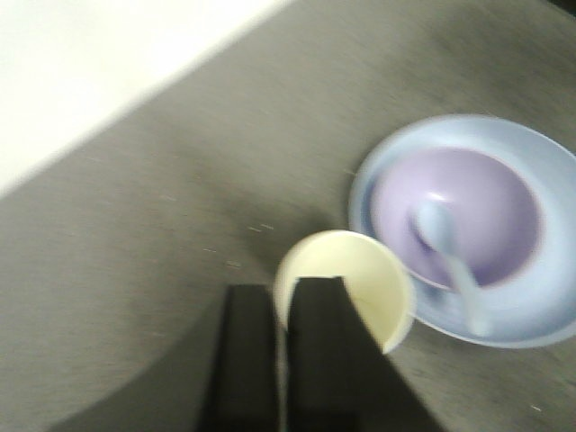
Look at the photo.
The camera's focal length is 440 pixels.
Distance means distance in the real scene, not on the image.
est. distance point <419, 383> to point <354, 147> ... 25.4 cm
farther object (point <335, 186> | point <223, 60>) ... point <223, 60>
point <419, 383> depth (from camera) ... 38.4 cm
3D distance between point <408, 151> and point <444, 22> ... 21.7 cm
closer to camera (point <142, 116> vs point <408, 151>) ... point <408, 151>
